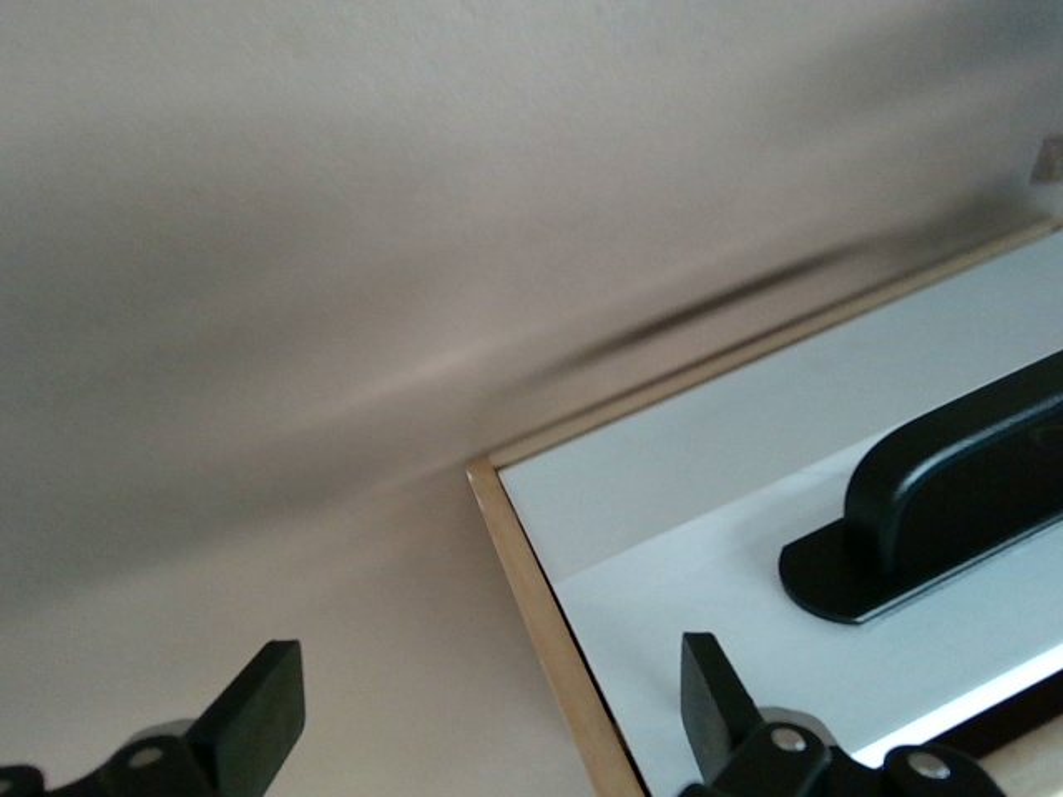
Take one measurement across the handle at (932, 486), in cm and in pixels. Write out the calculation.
True size ≈ 4.8 cm
Endpoints: (901, 426), (972, 561)
Apparent size = sqrt((972 - 901)^2 + (561 - 426)^2) = 153 px
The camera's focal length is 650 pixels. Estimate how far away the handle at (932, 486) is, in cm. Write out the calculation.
Depth = focal length * true size / apparent size = 650 * 4.8 / 153 = 20.4 cm
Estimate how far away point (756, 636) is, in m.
0.196
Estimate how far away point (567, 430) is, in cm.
31.4
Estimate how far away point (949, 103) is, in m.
0.299
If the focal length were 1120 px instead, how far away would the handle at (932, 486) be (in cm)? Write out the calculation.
Depth = focal length * true size / apparent size = 1120 * 4.8 / 153 = 35.1 cm
